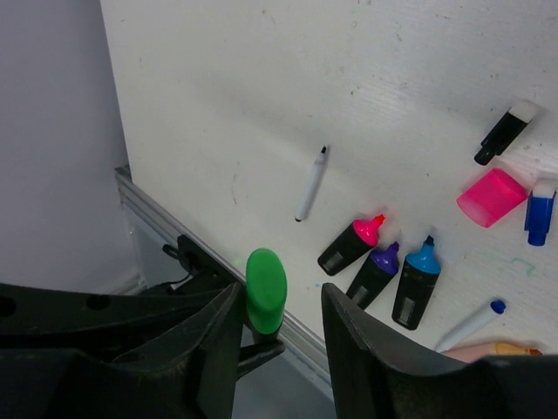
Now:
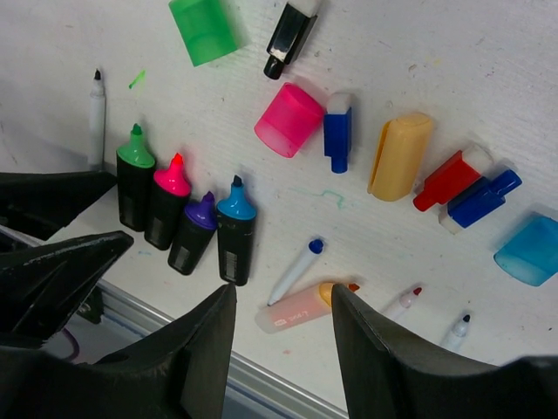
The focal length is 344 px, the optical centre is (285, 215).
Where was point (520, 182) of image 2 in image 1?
out of view
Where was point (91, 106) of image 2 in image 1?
[310, 170]
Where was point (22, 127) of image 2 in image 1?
[250, 179]
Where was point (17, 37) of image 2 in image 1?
[268, 121]
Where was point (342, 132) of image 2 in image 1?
[545, 212]
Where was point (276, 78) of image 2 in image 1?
[485, 164]
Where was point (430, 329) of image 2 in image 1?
out of view
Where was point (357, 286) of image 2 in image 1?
[540, 352]
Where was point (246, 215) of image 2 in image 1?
[432, 269]
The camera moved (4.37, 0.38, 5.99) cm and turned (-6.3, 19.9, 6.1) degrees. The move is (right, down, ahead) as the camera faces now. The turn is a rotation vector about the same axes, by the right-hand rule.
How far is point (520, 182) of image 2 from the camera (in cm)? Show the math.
In image 1: out of view, so can't triangulate
Depth ≈ 15.3 cm
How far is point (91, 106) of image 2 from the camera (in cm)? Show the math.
In image 1: (310, 170)
Lens distortion: small
Without the rotation = (310, 170) rotated by (6.3, -19.9, -6.1) degrees = (180, 132)
Shift in x = 180 − 91 = 89 px
Pixels from centre = 180 − 285 = -105 px
Depth = (focal length × move right − pixels from centre × move ahead) / shift = (344 × 4.37 − (-105) × 5.99) / 89 = (1503.28 − (-628.95)) / 89 = 2132.23 / 89 = 24.0 cm
